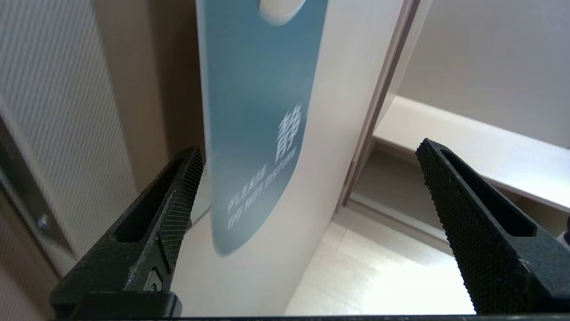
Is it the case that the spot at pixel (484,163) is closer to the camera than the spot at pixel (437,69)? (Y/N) Y
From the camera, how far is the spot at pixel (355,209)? About 126.7 cm
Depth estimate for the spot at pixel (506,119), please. About 119.3 cm
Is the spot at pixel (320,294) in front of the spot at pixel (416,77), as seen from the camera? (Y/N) Y
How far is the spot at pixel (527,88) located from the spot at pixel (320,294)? About 110.2 cm
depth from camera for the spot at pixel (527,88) About 111.0 cm
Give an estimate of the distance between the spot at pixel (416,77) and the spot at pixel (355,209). About 63.9 cm
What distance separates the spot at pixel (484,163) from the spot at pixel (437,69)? About 45.0 cm
